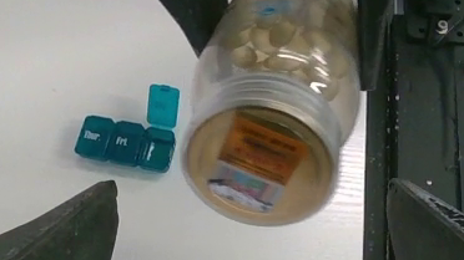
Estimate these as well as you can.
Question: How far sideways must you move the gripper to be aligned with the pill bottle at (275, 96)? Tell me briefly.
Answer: Estimate: 6 mm to the right.

